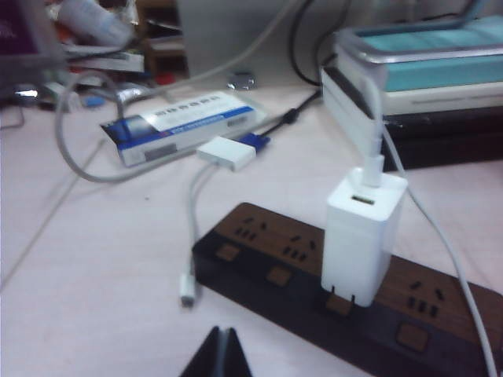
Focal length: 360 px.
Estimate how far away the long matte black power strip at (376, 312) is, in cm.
21.9
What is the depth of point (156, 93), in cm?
61.9
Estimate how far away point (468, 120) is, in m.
0.38
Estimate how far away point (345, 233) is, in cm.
19.3
